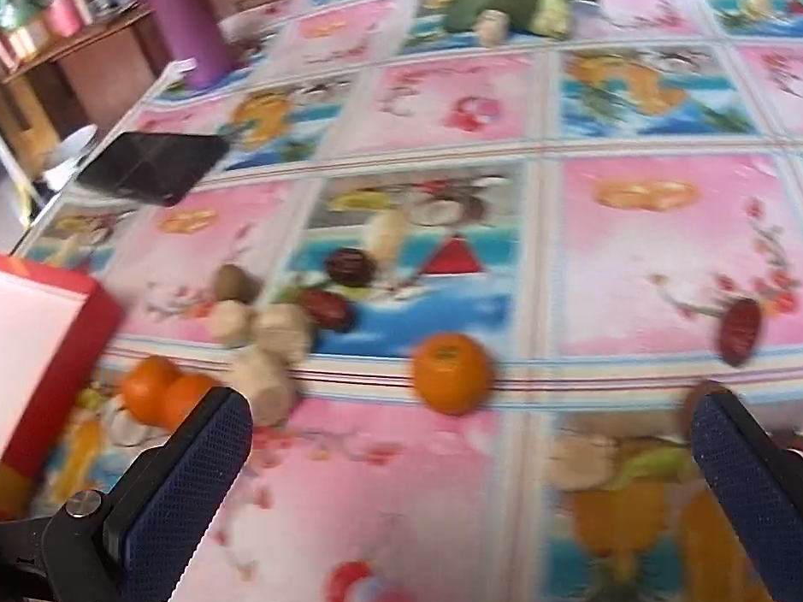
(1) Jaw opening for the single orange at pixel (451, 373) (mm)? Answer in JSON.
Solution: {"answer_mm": 32}
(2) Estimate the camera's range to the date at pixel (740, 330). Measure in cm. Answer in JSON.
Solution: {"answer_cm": 18.0}
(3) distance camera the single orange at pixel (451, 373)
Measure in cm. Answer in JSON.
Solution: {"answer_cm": 18.2}
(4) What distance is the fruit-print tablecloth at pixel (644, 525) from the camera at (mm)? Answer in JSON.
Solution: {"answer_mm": 151}
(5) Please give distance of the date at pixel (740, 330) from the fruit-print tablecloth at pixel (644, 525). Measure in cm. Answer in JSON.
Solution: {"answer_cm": 8.1}
